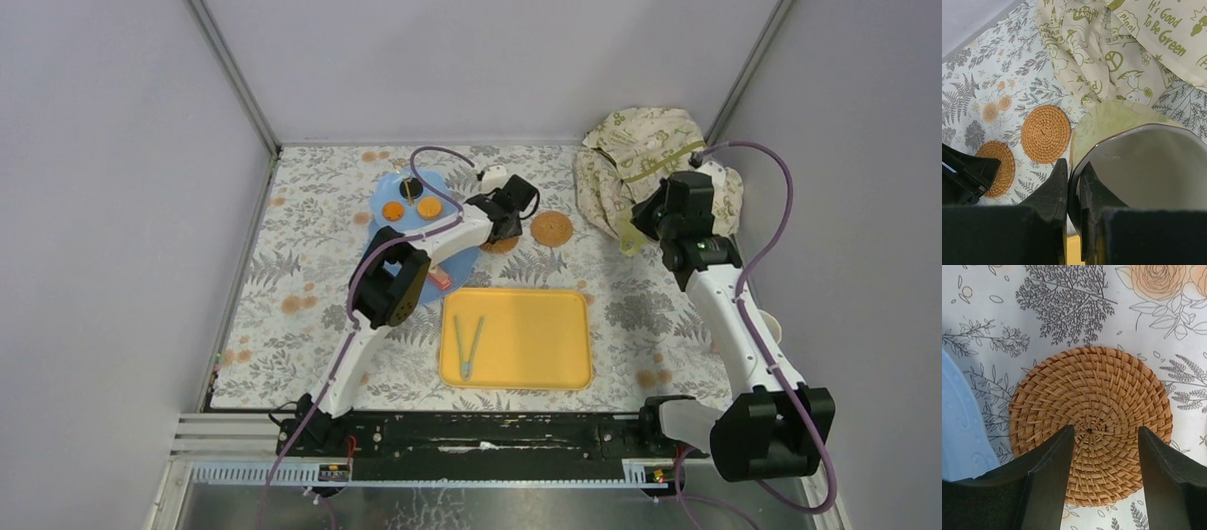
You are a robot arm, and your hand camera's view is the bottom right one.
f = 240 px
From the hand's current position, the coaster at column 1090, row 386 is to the left.
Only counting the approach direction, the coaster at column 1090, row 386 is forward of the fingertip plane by 2.3 centimeters.
